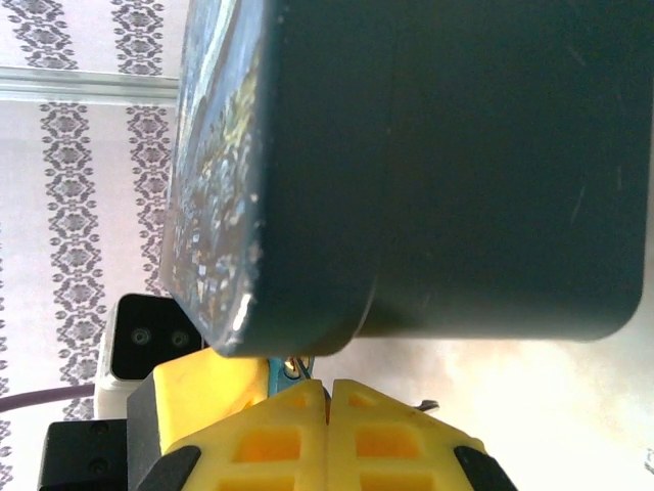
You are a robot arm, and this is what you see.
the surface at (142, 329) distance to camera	7.3 inches
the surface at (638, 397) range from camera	3.8 inches
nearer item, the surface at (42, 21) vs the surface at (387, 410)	The surface at (387, 410)
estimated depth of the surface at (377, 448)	2.8 inches
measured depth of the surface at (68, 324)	24.5 inches
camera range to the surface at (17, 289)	23.9 inches
